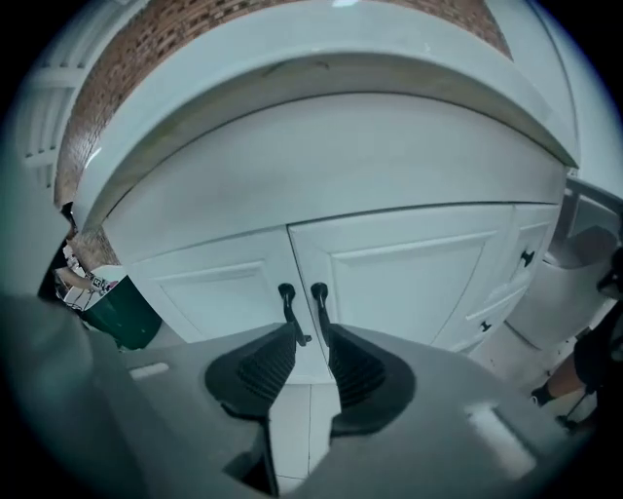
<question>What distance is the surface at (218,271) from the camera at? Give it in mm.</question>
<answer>147 mm from the camera.</answer>
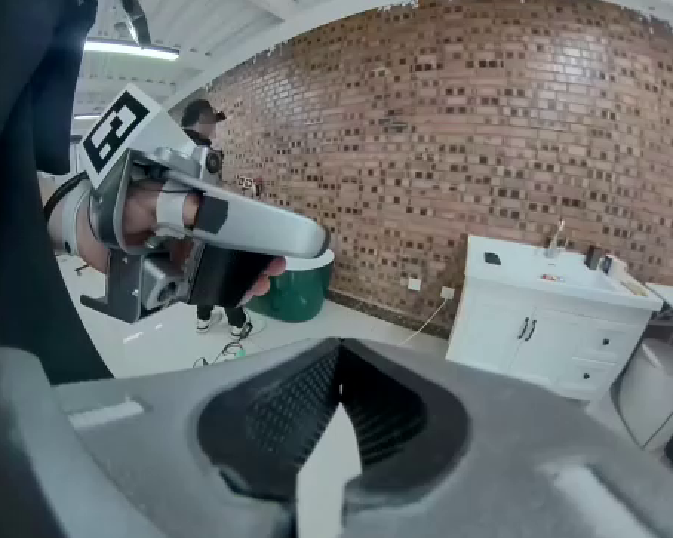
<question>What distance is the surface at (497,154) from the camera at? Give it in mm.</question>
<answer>1027 mm from the camera.</answer>
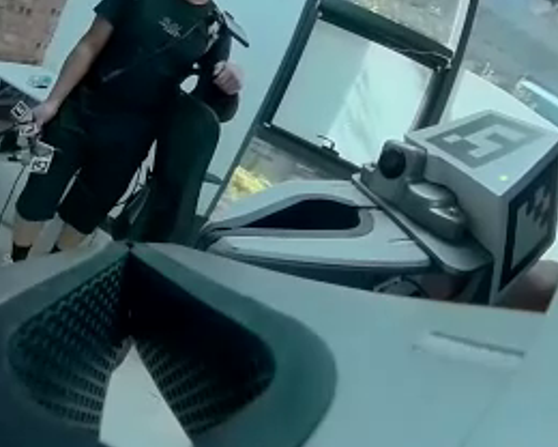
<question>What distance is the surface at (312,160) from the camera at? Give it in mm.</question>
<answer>2062 mm from the camera.</answer>
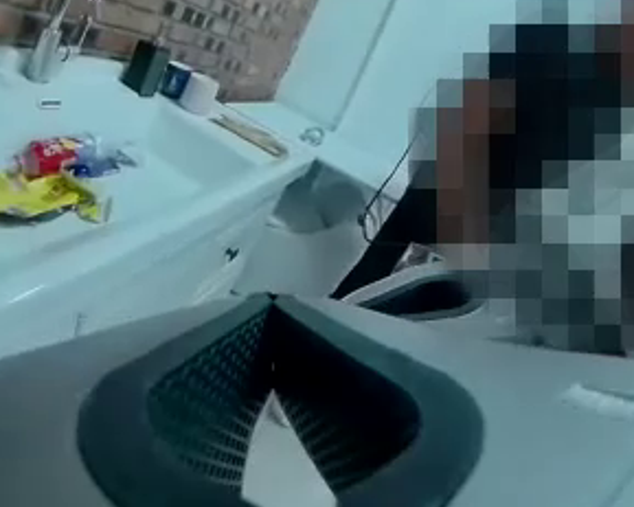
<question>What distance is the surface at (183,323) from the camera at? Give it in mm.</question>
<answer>90 mm from the camera.</answer>
